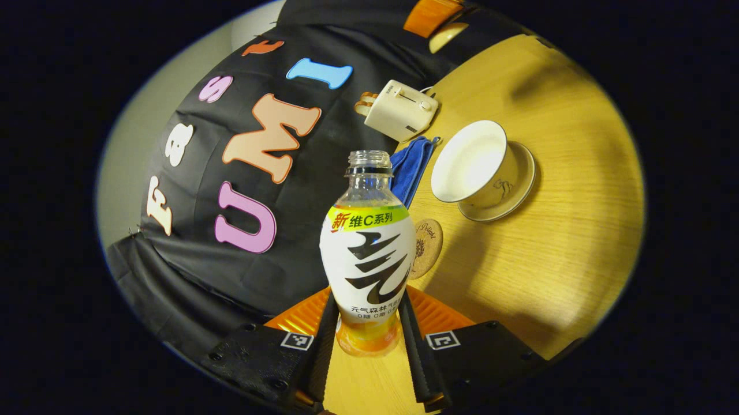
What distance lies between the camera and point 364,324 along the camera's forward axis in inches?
3.95

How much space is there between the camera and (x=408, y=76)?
62.8 centimetres

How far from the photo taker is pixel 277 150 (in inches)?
22.90

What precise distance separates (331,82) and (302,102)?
6.27 inches

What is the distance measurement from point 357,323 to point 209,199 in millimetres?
773

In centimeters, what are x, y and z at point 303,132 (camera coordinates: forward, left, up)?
(59.6, 24.2, 32.9)

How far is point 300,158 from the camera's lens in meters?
0.60

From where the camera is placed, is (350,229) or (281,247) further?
(281,247)

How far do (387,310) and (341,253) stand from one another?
0.178 feet

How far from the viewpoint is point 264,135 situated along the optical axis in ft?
1.85

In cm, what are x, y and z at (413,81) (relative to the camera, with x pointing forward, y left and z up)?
(64.5, -21.0, 68.7)

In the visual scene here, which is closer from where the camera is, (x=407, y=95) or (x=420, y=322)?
(x=420, y=322)

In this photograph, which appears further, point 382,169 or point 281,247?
point 281,247

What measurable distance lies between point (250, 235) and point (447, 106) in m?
0.77

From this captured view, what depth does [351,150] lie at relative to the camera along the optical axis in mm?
646

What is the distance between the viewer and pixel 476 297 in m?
0.10

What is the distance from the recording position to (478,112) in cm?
20.5

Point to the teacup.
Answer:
[474, 166]
